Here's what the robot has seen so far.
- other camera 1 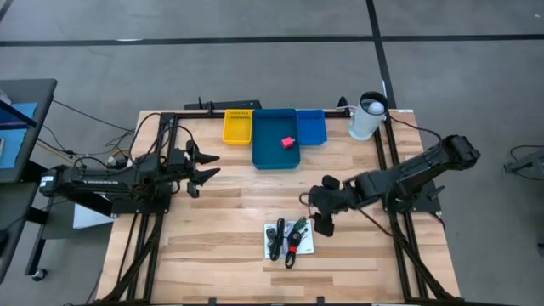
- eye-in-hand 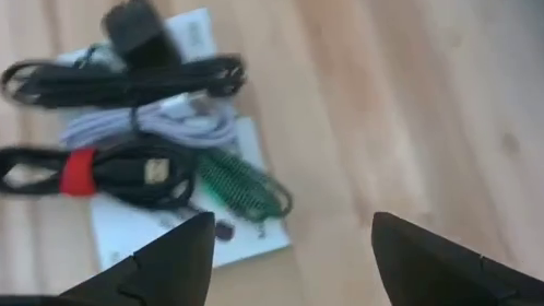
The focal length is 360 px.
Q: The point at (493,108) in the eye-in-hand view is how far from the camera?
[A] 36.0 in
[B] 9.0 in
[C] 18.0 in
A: B
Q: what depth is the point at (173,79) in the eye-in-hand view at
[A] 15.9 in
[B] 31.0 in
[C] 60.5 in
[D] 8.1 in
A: D
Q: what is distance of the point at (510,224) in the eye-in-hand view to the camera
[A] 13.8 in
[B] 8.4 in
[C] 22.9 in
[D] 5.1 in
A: B
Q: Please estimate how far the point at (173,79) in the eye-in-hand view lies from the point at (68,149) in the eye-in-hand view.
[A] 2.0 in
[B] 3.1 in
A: B
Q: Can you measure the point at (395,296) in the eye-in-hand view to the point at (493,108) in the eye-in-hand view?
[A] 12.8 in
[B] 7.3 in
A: B
